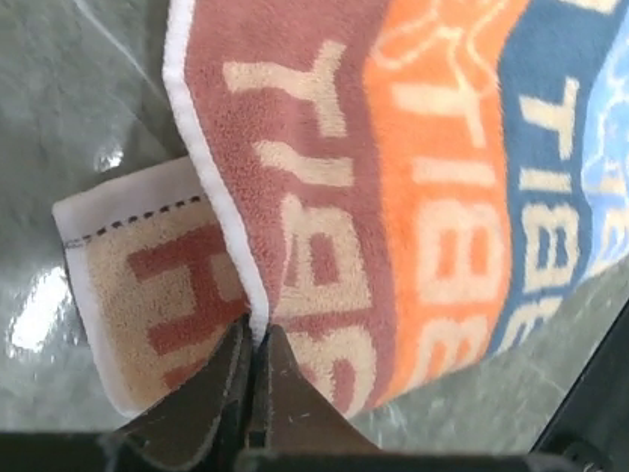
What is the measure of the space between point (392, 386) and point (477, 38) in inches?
4.94

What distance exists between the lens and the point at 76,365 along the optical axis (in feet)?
0.595

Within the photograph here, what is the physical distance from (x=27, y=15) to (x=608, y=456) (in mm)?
419

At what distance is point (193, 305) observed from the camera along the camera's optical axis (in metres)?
0.183

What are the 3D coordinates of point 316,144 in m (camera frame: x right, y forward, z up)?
(0.000, 0.182, 0.028)

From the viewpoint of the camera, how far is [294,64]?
0.178 meters

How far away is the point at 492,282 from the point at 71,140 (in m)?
0.154

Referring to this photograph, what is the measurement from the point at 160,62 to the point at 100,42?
0.68 inches

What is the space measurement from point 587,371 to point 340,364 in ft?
0.766

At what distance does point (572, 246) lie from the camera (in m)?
0.255

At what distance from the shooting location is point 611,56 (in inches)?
9.88

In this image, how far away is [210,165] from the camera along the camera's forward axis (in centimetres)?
16.2

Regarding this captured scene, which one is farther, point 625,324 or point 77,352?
point 625,324

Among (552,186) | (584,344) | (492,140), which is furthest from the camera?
(584,344)

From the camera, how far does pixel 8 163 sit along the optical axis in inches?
6.07

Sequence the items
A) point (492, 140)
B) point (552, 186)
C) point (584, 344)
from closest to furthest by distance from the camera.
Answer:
point (492, 140)
point (552, 186)
point (584, 344)

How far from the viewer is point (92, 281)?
17.2cm

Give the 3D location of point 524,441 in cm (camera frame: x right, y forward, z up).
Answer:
(12.1, 34.1, -11.9)

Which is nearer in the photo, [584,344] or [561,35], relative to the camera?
[561,35]

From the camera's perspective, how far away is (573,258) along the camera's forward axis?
0.843 feet

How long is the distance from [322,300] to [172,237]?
0.049 meters

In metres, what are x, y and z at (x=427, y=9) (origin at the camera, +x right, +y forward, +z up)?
(0.037, 0.200, 0.074)

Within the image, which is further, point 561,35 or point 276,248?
point 561,35
